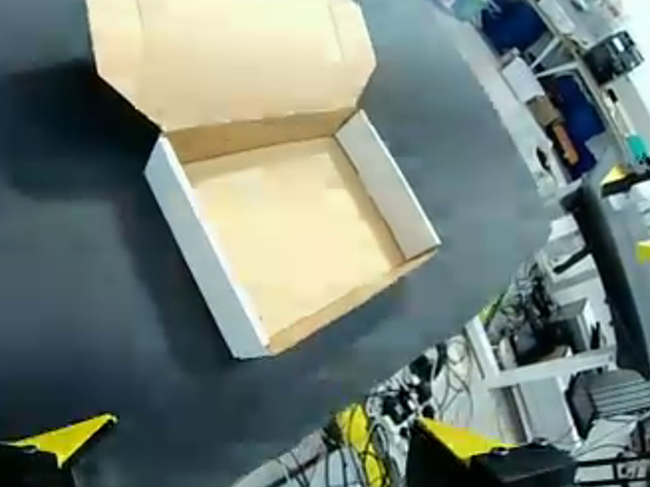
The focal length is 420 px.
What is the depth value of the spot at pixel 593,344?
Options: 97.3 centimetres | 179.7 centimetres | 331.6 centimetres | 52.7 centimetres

179.7 centimetres

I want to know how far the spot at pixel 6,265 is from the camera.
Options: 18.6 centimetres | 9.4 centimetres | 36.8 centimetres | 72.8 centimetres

18.6 centimetres

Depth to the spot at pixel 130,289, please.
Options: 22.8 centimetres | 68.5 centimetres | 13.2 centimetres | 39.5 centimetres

22.8 centimetres

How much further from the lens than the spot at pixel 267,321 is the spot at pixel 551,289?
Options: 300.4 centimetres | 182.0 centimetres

182.0 centimetres

